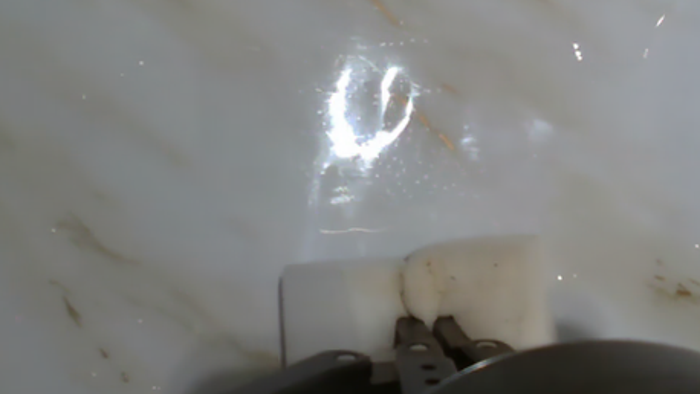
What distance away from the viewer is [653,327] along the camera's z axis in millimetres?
237

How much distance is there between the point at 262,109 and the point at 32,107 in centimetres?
7.8

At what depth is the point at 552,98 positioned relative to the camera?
0.241m

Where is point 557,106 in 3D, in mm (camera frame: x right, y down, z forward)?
(71, -31, 241)

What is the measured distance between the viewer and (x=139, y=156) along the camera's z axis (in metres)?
0.230

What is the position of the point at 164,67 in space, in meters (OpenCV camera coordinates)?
(-0.064, -0.044, 0.233)

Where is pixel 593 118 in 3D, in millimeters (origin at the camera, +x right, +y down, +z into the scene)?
(83, -27, 241)

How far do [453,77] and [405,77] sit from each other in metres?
0.016

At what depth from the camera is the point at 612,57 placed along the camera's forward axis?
243 mm

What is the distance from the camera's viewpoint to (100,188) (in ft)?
0.748

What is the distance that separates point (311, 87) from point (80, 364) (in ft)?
0.391

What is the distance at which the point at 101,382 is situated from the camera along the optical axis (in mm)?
223

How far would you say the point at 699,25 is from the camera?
0.246m

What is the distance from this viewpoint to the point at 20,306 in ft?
0.733

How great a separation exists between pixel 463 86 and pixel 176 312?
0.123 meters

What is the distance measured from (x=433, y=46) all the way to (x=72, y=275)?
0.473 ft

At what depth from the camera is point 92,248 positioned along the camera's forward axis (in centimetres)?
22.6

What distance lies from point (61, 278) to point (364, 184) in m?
0.105
